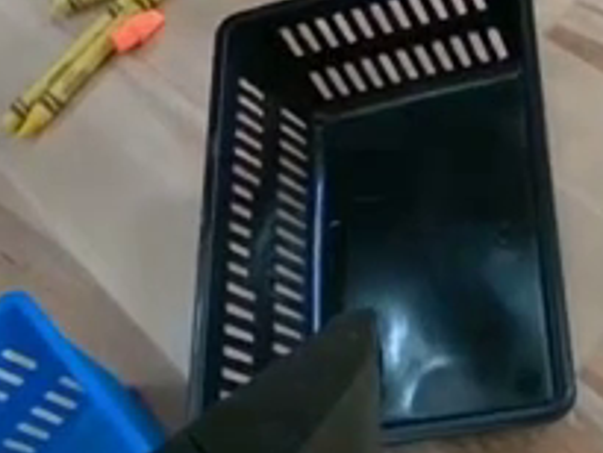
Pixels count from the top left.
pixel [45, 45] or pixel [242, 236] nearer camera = pixel [242, 236]
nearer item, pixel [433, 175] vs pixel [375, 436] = pixel [375, 436]
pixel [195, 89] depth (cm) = 41.2
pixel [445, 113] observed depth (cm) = 34.6
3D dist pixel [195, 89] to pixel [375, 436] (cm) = 32.8
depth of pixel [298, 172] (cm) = 35.1
